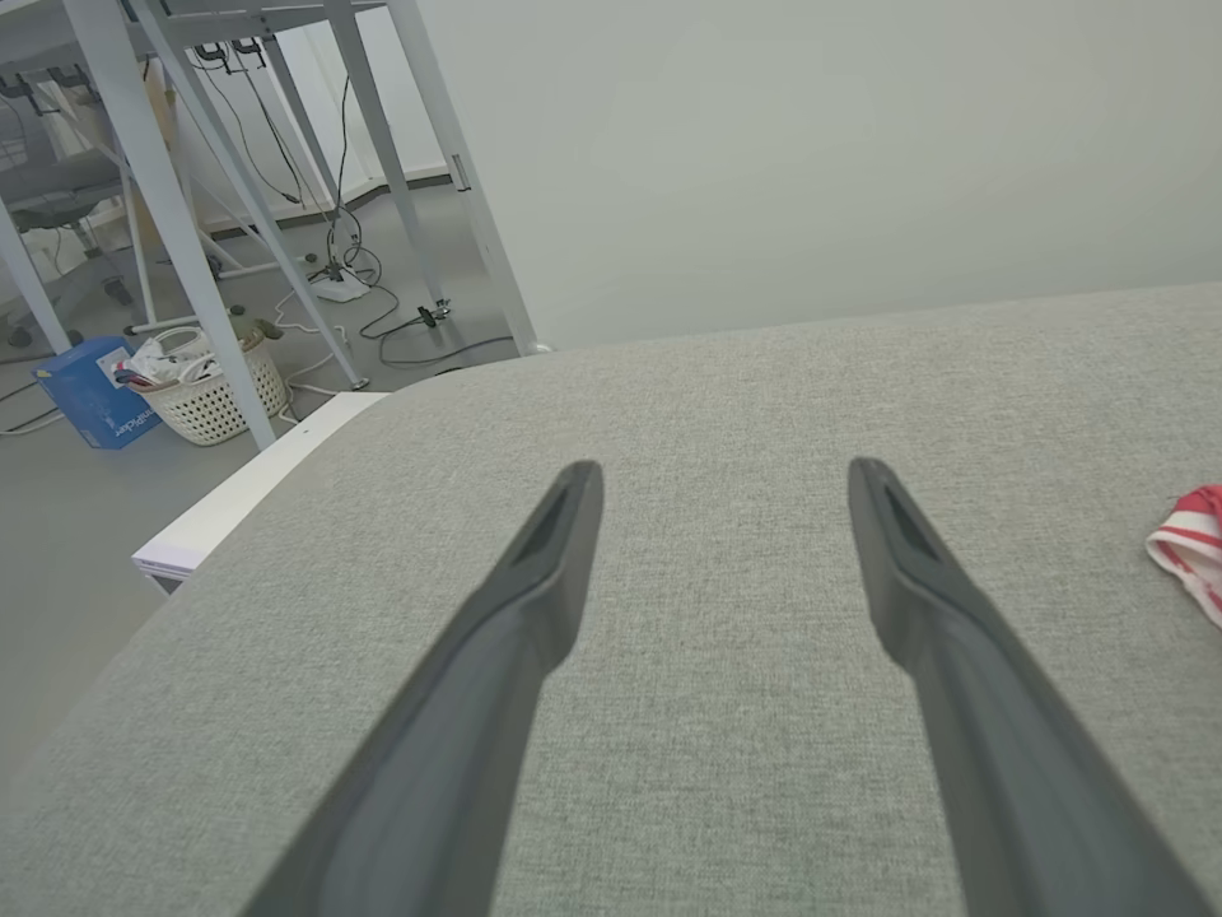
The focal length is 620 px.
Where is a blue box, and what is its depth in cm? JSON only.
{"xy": [96, 395], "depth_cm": 127.7}
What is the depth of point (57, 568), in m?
1.043
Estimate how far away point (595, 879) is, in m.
0.165
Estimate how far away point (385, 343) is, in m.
1.500
